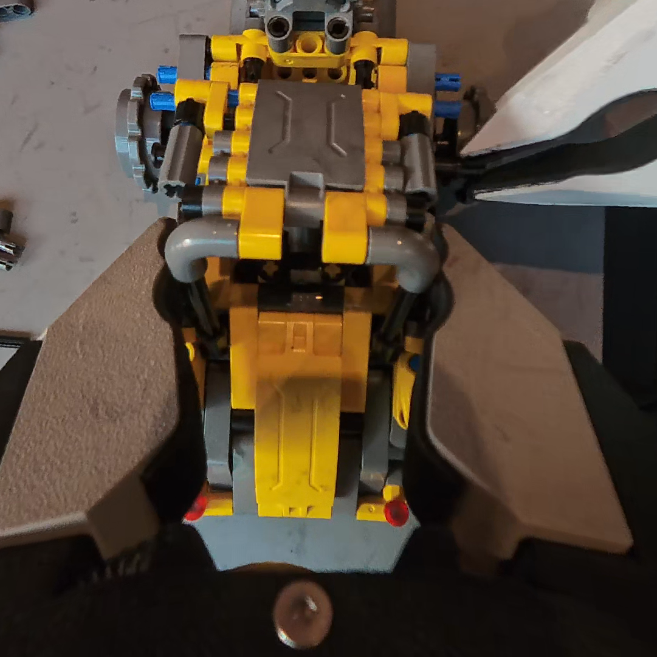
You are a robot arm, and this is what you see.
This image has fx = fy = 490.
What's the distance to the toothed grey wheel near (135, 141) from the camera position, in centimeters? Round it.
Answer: ~14 cm.
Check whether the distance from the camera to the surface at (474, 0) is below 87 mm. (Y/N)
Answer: N.
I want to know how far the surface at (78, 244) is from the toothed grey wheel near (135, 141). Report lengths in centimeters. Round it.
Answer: ~6 cm.
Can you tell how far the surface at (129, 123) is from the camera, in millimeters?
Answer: ~138 mm.
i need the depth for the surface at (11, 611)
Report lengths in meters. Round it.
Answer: ~0.06 m.
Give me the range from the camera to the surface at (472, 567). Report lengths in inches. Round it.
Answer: ~3 in.
